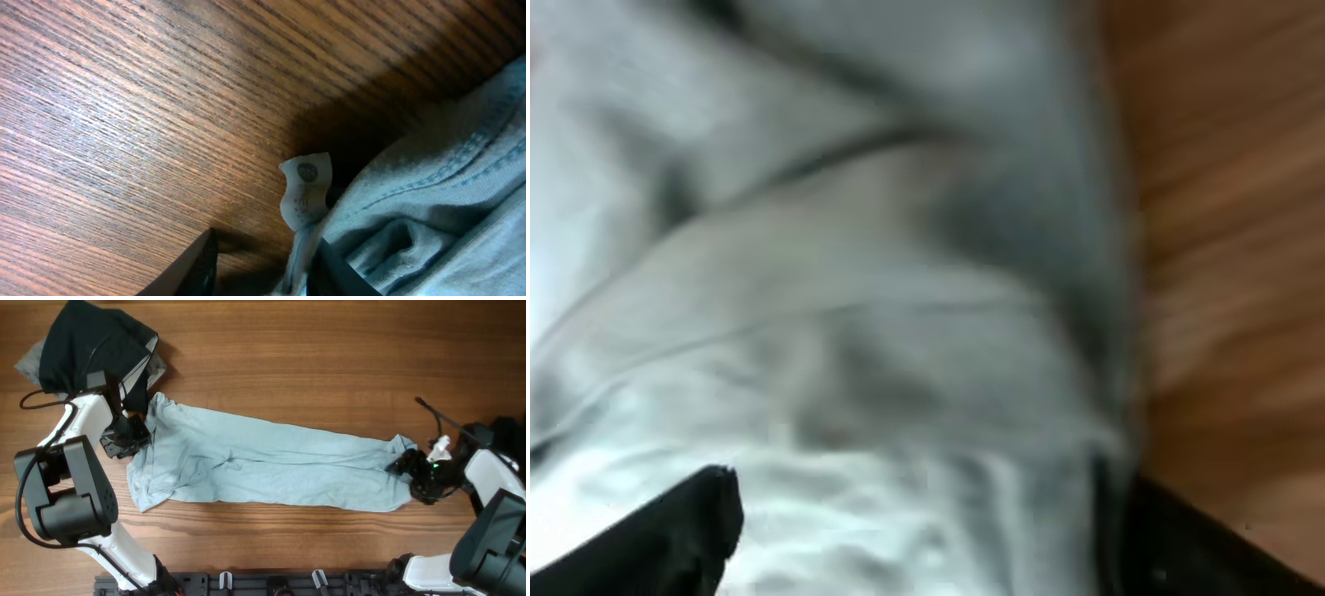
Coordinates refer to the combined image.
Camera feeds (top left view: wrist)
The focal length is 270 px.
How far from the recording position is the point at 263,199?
89 mm

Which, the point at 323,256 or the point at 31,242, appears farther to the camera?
the point at 31,242

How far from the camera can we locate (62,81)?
0.241ft

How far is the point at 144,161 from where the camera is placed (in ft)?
0.276

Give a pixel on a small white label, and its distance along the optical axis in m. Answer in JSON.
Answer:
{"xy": [303, 185], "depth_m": 0.083}

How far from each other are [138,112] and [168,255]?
0.190 feet

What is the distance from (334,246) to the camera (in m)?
0.089

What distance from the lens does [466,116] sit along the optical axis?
0.227ft

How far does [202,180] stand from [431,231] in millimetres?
75

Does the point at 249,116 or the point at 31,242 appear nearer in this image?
the point at 249,116

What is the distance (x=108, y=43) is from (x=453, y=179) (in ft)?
0.329

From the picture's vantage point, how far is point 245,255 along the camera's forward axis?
101 millimetres

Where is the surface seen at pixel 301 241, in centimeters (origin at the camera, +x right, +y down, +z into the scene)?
(1.2, 3.0, 8.7)

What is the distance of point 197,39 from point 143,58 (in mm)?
16

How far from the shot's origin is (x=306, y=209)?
0.274 feet

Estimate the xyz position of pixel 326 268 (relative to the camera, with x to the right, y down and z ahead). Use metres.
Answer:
(0.016, 0.030, 0.067)

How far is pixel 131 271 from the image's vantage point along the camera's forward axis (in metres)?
0.107
